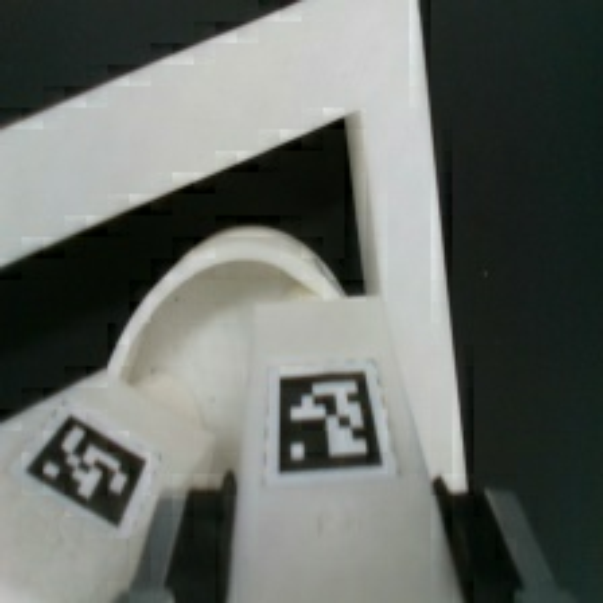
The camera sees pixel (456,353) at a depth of 166 millimetres.
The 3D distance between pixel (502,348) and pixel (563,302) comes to 26 millimetres.
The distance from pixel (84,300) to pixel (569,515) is 198 millimetres.
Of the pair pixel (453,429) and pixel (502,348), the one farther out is pixel (502,348).
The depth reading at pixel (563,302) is 167 millimetres.
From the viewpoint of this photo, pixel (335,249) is 158 millimetres away.
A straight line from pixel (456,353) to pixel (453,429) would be 31 millimetres long.
